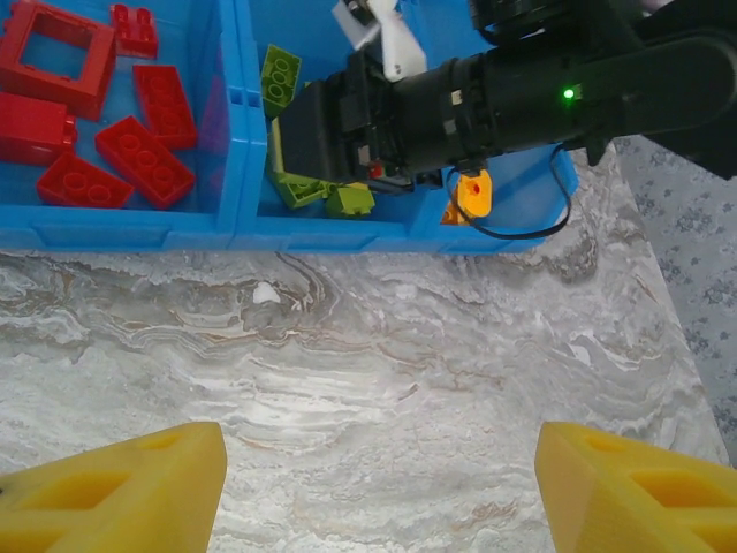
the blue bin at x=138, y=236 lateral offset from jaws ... Left: 6 in.
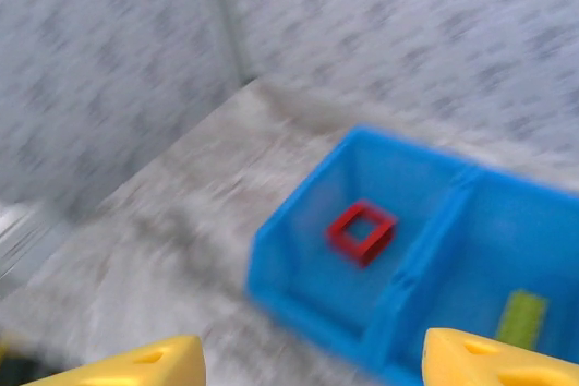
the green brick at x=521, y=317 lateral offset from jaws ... Right: 9 in.
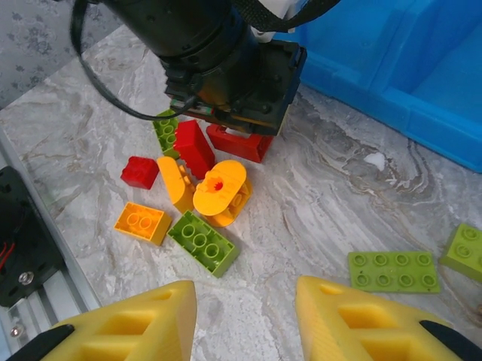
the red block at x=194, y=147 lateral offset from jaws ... Left: 2 in.
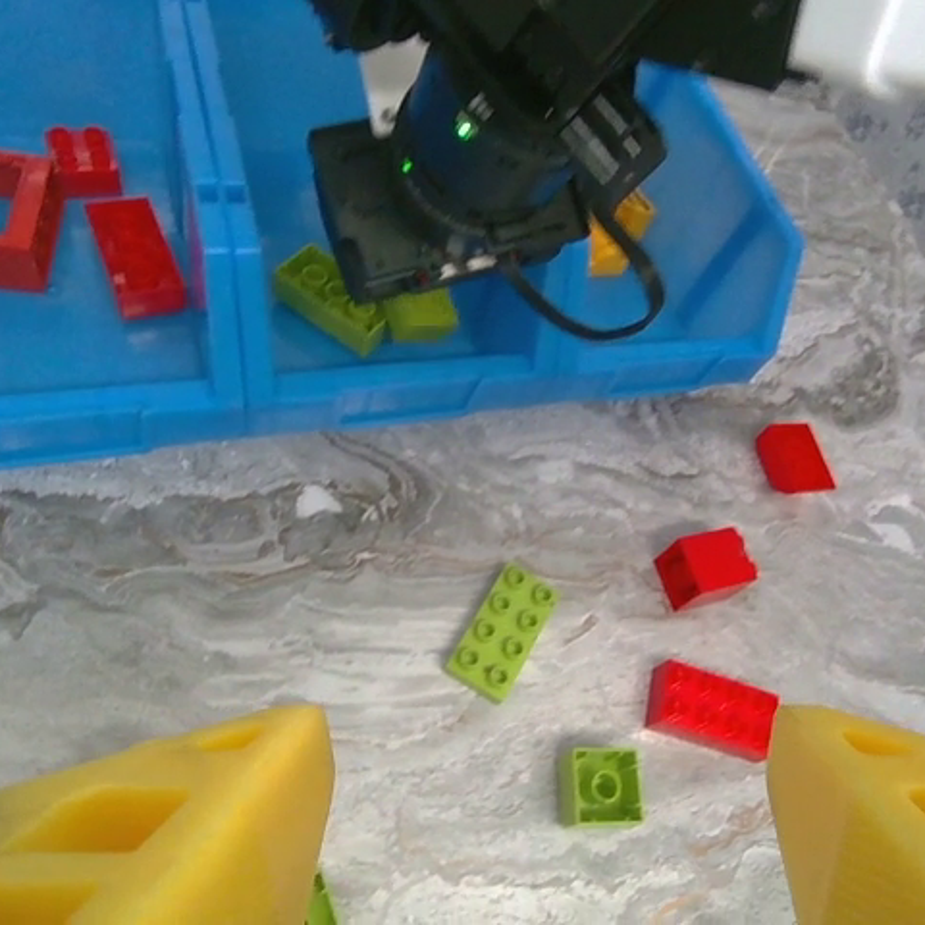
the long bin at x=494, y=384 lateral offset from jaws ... Left: 1 in.
